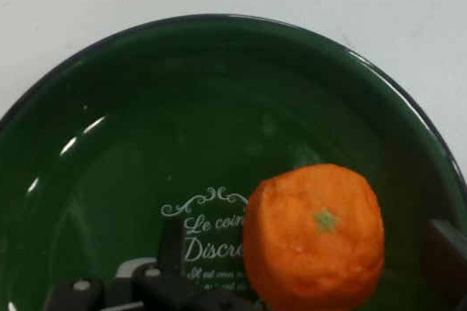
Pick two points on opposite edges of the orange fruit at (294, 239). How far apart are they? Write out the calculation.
True span ≈ 5.9 cm
Edge pixels: (243, 239), (384, 239)
Span in pixels = 384 - 243 = 141 px
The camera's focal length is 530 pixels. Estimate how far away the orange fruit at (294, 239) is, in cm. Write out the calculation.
Distance from the camera = focal length · true span / span in pixels = 530 · 5.9 / 141 = 22.2 cm
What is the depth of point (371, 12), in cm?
28.8
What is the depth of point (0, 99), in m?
0.288
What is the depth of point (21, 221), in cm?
25.1
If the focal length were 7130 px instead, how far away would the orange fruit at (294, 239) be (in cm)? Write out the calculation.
Distance from the camera = focal length · true span / span in pixels = 7130 · 5.9 / 141 = 298.3 cm
